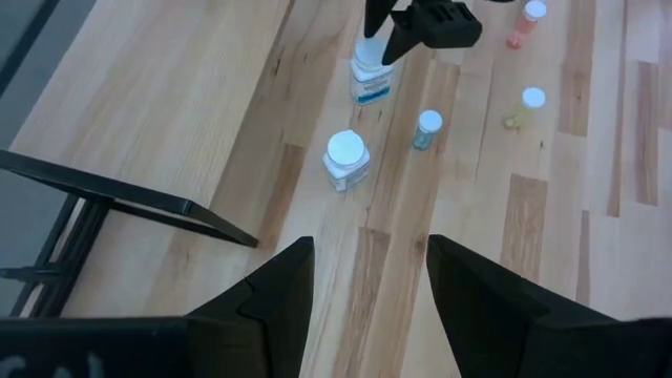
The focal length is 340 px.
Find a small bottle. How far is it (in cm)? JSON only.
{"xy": [347, 158], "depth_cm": 36.0}
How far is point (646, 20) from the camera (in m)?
0.498
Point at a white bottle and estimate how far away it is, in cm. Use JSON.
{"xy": [372, 74], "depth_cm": 40.6}
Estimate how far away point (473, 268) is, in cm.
8.0
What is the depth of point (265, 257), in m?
0.415
